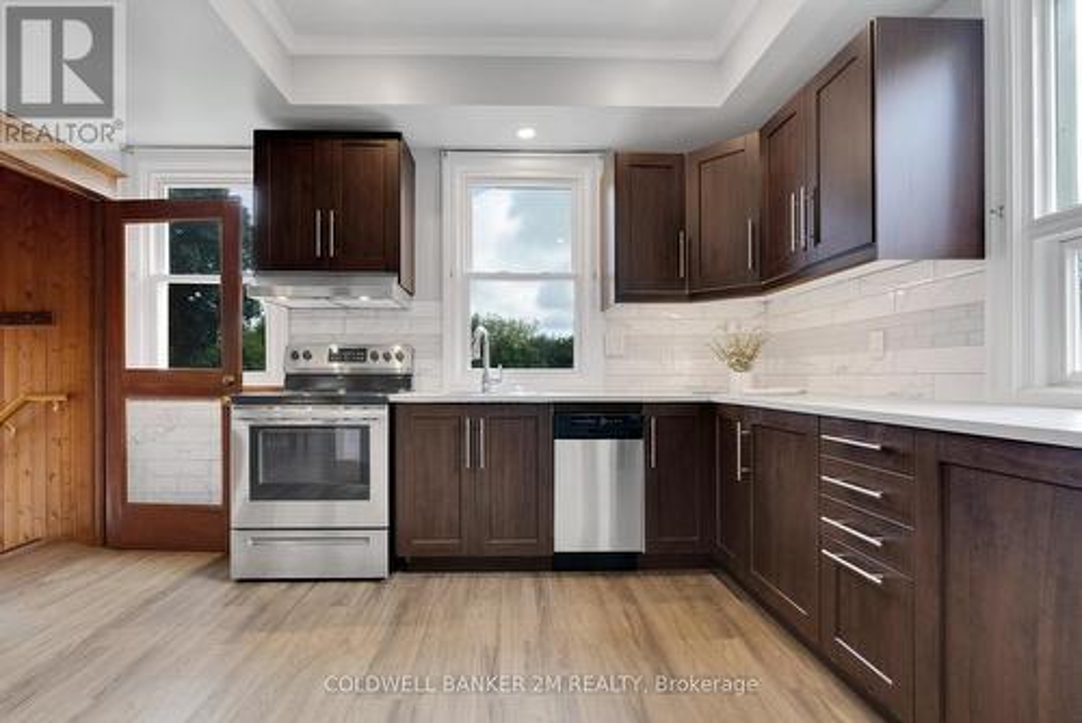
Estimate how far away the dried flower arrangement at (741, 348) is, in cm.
382.4
